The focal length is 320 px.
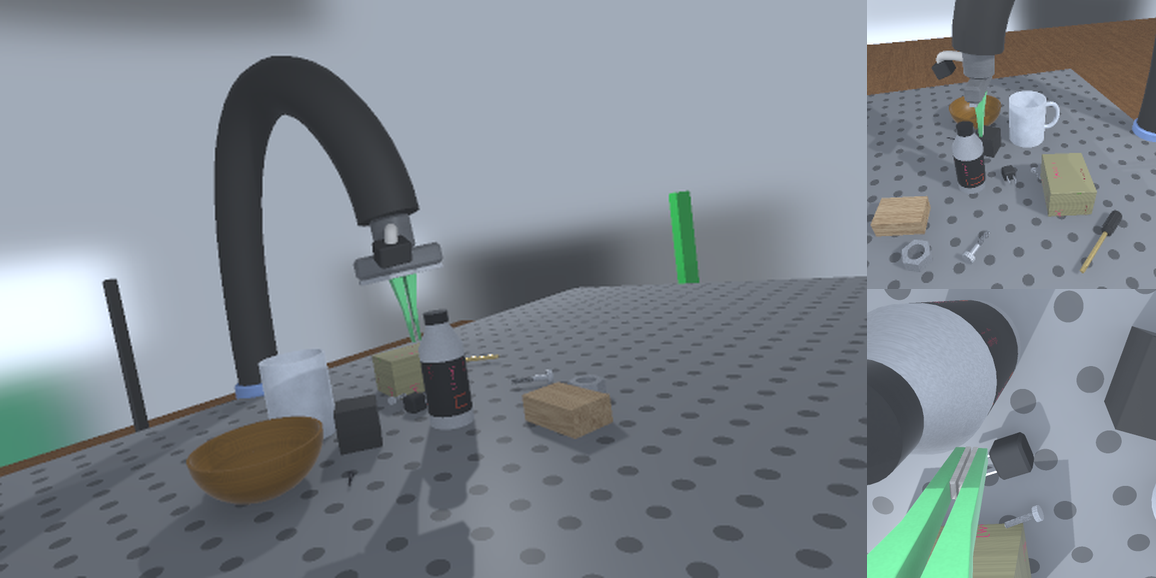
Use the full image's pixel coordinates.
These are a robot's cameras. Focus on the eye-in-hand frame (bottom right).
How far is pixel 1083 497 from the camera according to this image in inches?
9.25

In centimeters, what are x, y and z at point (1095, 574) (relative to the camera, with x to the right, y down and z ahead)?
(7.0, 11.8, 26.3)

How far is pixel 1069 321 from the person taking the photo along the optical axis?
0.19 metres

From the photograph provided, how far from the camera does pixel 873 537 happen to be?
0.28 meters

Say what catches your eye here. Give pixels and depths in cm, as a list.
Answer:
- bottle (902,392): 8.1 cm
- bolt (1027,517): 24.0 cm
- plug (1011,456): 20.4 cm

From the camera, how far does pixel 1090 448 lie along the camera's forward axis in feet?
0.72

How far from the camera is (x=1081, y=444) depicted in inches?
8.60

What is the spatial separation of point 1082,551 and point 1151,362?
169 mm

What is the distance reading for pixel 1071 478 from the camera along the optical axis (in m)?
0.23

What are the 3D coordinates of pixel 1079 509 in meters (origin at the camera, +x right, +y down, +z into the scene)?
(0.052, 0.057, 0.239)

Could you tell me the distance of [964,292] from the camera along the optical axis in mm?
191

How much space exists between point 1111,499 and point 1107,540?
3.9 centimetres

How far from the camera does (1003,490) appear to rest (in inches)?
9.54
